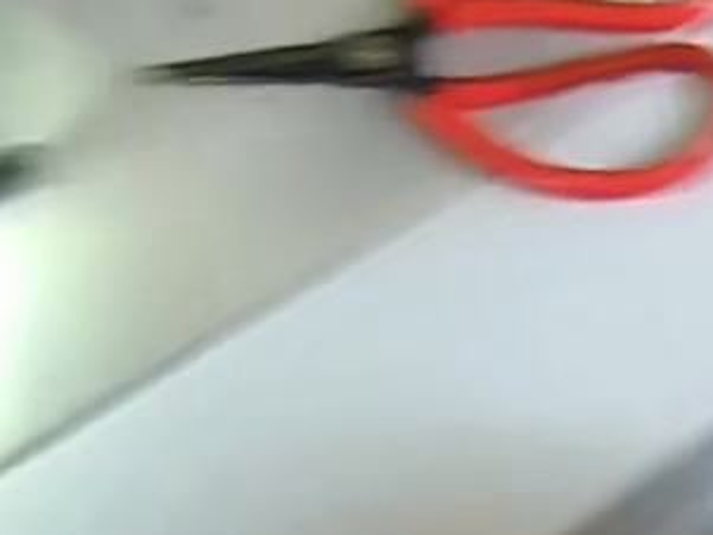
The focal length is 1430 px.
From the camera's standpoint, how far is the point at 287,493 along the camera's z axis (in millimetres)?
374

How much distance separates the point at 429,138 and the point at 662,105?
0.06 meters

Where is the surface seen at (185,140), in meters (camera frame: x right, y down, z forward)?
(-0.045, -0.035, 0.395)

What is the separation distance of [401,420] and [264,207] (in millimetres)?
67

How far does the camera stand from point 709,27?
1.256ft

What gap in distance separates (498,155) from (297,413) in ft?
0.28

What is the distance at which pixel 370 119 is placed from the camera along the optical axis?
387 mm

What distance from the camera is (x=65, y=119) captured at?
39.7 centimetres

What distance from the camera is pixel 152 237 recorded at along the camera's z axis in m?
0.39

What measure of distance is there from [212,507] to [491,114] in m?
0.12

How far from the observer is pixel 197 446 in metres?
0.37

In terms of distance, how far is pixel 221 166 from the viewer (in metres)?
0.39

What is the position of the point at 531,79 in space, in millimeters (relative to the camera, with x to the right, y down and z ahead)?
(47, -51, 381)

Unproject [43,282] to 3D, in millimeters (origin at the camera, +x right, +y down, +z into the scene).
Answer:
(-81, 3, 390)

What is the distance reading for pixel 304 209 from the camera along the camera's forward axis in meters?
0.39

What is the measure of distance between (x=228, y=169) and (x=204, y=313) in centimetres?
3.9

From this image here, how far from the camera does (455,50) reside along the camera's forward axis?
1.265 feet
